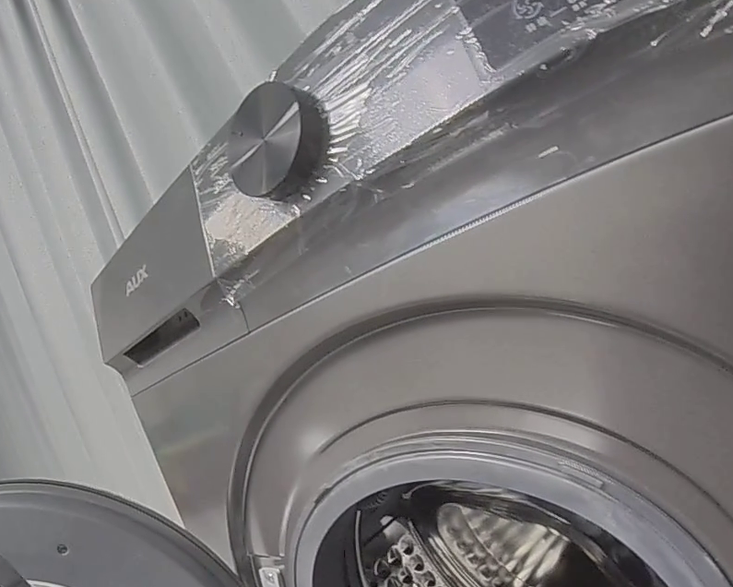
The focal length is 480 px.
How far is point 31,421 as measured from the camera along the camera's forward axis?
6.508 ft

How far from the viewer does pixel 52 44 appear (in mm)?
1264

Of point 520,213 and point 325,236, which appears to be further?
point 325,236

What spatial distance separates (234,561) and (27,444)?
8.628ft

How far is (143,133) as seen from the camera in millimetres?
1100

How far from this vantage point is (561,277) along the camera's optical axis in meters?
0.195

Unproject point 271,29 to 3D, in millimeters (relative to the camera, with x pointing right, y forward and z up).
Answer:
(-147, 883, 501)

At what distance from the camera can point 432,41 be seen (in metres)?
0.204

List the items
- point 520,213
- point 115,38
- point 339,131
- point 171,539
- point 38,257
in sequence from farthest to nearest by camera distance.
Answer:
point 38,257 > point 115,38 > point 171,539 > point 339,131 > point 520,213

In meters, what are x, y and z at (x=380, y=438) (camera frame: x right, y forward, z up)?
(0.010, 0.272, -0.082)

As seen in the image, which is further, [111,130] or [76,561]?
[111,130]

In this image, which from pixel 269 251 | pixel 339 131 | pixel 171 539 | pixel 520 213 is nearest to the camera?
pixel 520 213

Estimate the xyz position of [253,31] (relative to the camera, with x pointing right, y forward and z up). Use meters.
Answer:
(-0.185, 0.900, 0.510)

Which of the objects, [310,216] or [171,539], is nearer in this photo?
[310,216]

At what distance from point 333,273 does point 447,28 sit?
125mm

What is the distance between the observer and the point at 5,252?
70.26 inches

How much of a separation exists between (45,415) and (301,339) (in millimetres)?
2201

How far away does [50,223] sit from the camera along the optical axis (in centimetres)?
146.1

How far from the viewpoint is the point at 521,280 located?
204 millimetres

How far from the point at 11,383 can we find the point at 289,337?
2.647 m

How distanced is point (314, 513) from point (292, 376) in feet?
0.320

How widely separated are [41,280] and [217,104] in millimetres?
1141

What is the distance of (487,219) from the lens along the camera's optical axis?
207mm
